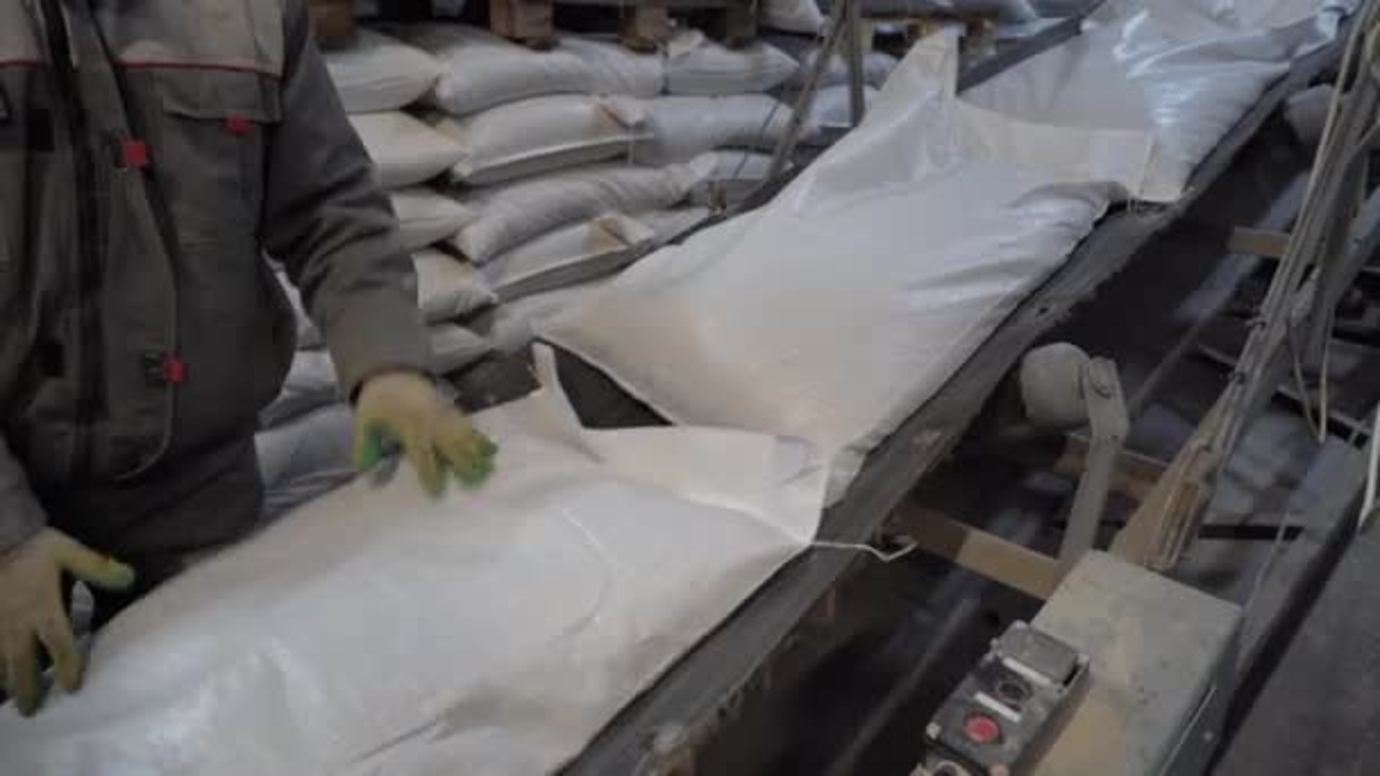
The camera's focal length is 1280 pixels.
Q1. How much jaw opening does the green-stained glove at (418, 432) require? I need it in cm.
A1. Probably around 11.5 cm.

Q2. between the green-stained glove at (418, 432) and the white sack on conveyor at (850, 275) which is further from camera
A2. The farther one is the white sack on conveyor.

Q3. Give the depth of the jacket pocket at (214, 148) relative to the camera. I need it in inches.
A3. Somewhere near 54.3 in.

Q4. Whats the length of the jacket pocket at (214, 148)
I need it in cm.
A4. I make the jacket pocket at (214, 148) about 17.8 cm.

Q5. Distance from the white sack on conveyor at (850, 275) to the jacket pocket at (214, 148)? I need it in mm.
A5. About 799 mm.

